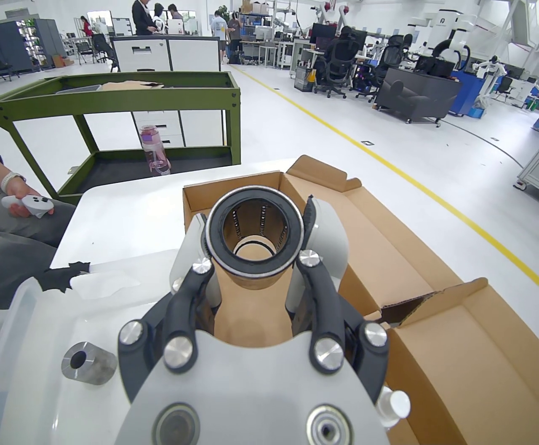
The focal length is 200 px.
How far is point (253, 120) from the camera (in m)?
2.596
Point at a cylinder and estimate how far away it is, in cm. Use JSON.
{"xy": [89, 363], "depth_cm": 20.4}
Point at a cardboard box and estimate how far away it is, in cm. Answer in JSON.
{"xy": [465, 357], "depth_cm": 21.9}
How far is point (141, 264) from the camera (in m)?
0.251
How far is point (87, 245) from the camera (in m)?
0.381
